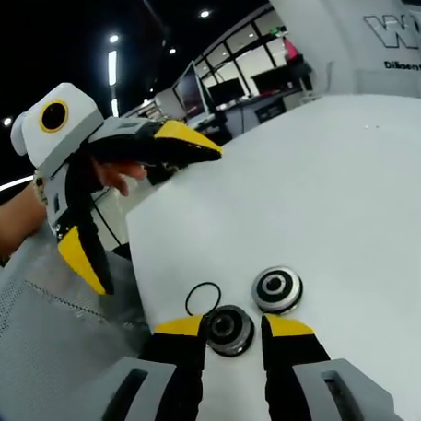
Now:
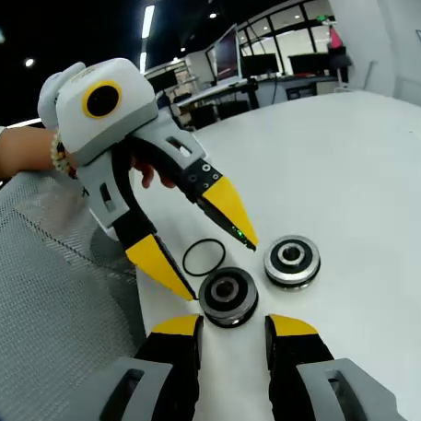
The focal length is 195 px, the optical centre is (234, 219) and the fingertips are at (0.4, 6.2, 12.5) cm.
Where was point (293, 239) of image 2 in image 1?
[274, 270]
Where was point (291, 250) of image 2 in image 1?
[273, 281]
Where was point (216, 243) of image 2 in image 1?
[212, 286]
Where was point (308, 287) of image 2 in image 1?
[295, 309]
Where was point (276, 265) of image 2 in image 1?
[263, 297]
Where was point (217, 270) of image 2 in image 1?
[215, 309]
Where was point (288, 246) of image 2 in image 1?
[271, 278]
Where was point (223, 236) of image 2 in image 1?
[216, 277]
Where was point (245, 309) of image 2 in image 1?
[243, 338]
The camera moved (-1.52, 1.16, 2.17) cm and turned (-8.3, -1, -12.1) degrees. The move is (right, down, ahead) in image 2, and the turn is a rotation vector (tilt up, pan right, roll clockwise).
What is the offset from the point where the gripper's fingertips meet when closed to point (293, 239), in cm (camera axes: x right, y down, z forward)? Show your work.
Match in image 1: (274, 270)
Lens distortion: small
With the camera's turn undone = (274, 270) rotated by (8.3, 1, 12.1) degrees = (268, 248)
Disparity in x = 268 - 293 = -25 px
Pixels from centre = 268 - 234 = 34 px
Depth = (focal length · move right - pixels from centre · move ahead) / disparity = (195 · (-1.52) - 34 · 2.17) / (-25) = (-296.4 - 73.78) / (-25) = -370.18 / (-25) = 14.8 cm
Right of the camera = (x - centre x) · depth / focal length = (293 - 234) · 14.8 / 195 = 4.5 cm
Down from the camera = (y - centre y) · depth / focal length = (239 - 219) · 14.8 / 195 = 1.5 cm
Offset = (right, down, depth) - fingertips = (4.5, 1.5, 14.8) - (0.4, 6.2, 12.5) = (4.1, -4.7, 2.3) cm
Between the fingers? no
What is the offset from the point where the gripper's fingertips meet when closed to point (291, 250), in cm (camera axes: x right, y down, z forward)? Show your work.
Match in image 1: (273, 281)
Lens distortion: small
With the camera's turn undone = (273, 281) rotated by (8.3, 1, 12.1) degrees = (265, 258)
Disparity in x = 265 - 291 = -26 px
Pixels from centre = 265 - 234 = 31 px
Depth = (focal length · move right - pixels from centre · move ahead) / disparity = (195 · (-1.52) - 31 · 2.17) / (-26) = (-296.4 - 67.27) / (-26) = -363.67 / (-26) = 14.0 cm
Right of the camera = (x - centre x) · depth / focal length = (291 - 234) · 14.0 / 195 = 4.1 cm
Down from the camera = (y - centre y) · depth / focal length = (250 - 219) · 14.0 / 195 = 2.2 cm
Offset = (right, down, depth) - fingertips = (4.1, 2.2, 14.0) - (0.4, 6.2, 12.5) = (3.7, -4.0, 1.5) cm
Between the fingers? no
